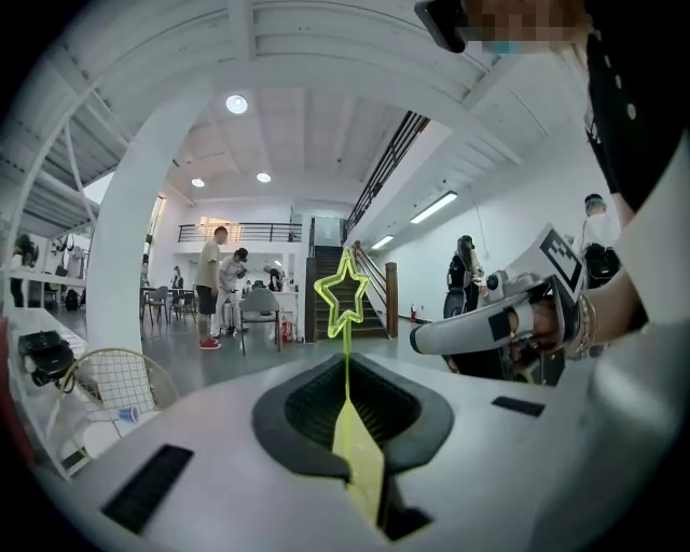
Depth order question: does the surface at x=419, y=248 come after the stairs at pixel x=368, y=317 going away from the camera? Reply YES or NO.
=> YES
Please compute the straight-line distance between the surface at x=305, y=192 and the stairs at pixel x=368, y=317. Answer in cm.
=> roughly 553.0 centimetres
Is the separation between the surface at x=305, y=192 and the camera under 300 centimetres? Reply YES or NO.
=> NO
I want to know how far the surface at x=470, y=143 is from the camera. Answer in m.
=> roughly 1.432 metres
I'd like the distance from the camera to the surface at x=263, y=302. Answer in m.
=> roughly 1.780 metres
